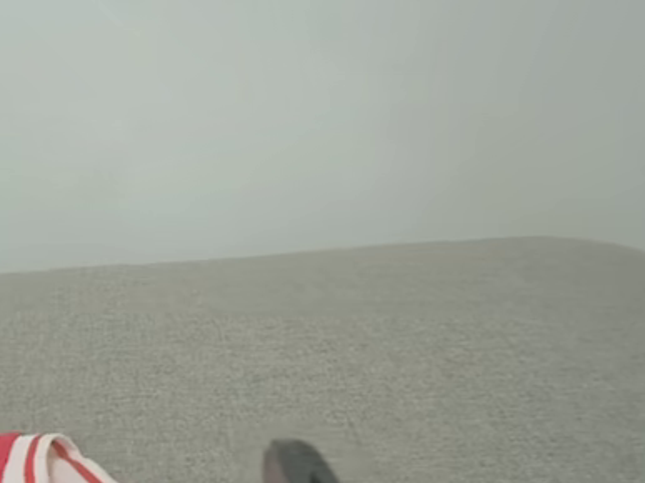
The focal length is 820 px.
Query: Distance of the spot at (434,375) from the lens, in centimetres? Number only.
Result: 34.7
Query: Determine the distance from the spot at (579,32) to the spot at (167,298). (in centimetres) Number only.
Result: 37.4
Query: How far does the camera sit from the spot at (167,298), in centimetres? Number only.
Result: 40.5
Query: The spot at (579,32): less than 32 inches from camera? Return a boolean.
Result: True
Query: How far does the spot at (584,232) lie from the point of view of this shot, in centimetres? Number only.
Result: 69.5
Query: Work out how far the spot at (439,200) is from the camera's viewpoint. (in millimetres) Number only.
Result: 658
